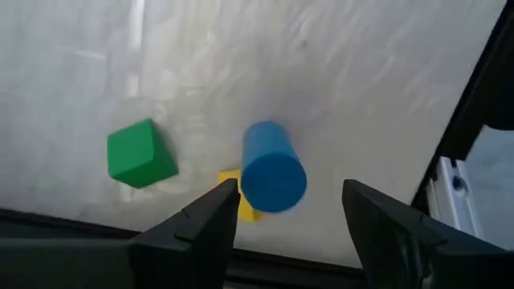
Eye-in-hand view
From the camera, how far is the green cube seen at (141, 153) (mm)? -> The green cube seen at (141, 153) sits about 148 millimetres away.
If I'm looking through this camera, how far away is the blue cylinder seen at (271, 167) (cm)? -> It's roughly 11 centimetres from the lens.
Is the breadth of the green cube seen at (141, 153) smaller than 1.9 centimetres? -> No
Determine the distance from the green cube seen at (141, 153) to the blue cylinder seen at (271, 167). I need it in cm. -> Somewhere around 8 centimetres.
